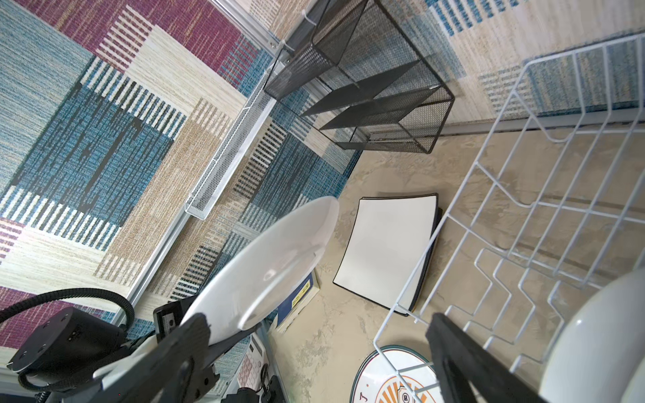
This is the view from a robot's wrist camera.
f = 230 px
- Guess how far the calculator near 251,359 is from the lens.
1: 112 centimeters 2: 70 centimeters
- 2
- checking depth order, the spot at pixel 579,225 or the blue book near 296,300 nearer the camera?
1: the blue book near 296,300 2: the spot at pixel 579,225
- 2
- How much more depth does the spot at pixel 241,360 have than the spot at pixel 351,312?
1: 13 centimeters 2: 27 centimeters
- 2
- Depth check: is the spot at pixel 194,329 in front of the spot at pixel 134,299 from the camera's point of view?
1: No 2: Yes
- 2
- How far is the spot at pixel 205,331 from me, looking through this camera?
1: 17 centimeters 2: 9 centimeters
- 2
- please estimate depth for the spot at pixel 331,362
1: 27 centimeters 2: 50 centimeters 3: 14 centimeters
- 2
